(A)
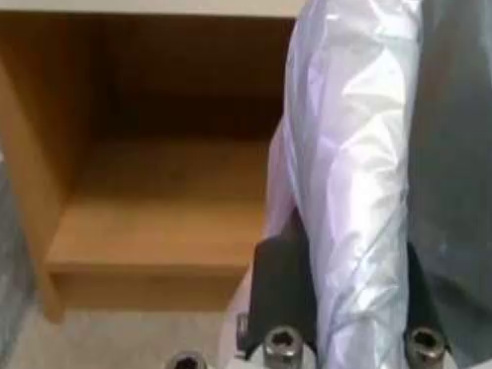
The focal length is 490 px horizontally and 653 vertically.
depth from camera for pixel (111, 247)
548 mm

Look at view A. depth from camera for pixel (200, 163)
646 mm

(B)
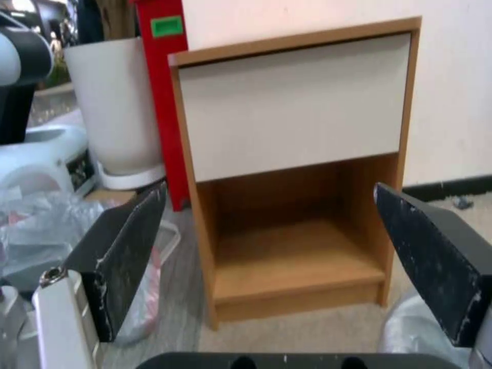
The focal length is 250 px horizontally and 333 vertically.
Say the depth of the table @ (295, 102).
408 mm

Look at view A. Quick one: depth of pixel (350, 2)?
107 mm

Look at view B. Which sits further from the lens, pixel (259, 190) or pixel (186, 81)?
pixel (259, 190)

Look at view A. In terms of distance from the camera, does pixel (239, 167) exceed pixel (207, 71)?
no

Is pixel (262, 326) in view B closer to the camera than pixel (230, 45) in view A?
yes

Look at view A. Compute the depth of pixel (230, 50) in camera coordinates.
733 mm

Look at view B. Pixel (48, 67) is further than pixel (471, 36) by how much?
382 mm

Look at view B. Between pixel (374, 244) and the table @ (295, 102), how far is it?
337 mm

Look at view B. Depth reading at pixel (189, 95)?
400 mm

